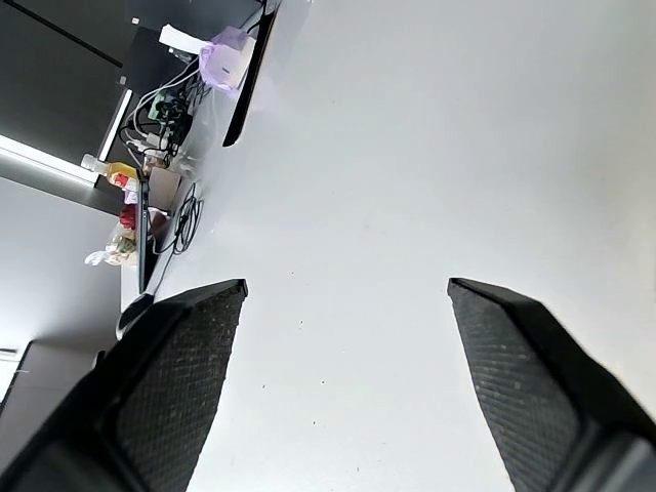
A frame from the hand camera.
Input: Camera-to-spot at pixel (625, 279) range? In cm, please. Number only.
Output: 10.0
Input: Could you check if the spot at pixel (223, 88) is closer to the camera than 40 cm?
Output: No
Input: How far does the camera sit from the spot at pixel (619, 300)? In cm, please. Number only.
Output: 9.9
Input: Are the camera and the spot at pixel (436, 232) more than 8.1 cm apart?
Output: Yes
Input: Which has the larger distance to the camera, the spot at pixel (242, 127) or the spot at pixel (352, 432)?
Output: spot at pixel (242, 127)
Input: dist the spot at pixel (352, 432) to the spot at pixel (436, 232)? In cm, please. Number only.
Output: 11.2
